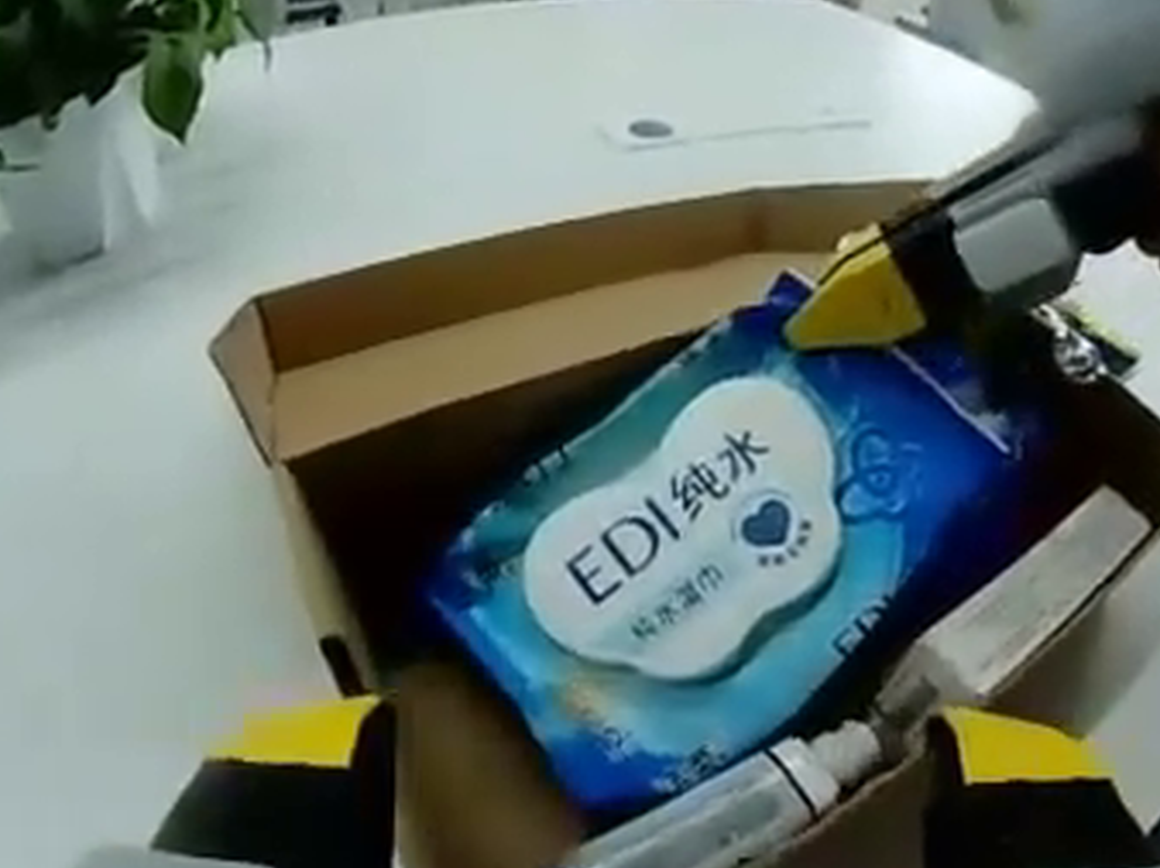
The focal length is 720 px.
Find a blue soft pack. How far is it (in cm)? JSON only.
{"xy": [691, 564], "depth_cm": 21.2}
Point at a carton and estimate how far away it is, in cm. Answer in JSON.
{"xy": [564, 317], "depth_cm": 35.1}
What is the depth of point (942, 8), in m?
4.05
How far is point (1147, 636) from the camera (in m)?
0.26
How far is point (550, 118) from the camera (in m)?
0.62
